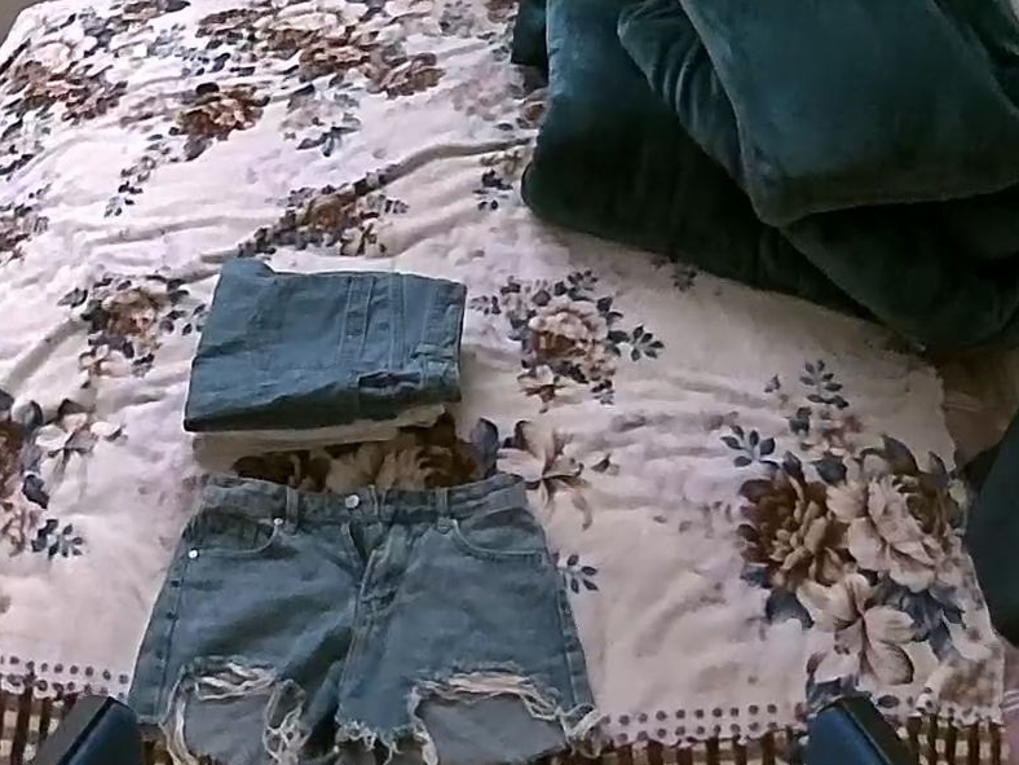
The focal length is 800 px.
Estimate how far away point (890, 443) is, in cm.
51.9
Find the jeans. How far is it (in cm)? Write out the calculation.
Position in the image: (391, 642)
Endpoints: (145, 637), (577, 637)
Apparent size = 577 - 145 = 432 px
Real size: about 24.2 cm
Depth = focal length * real size / apparent size = 800 * 24.2 / 432 = 44.8 cm
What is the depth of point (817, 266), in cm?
54.2
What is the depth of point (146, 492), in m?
0.47
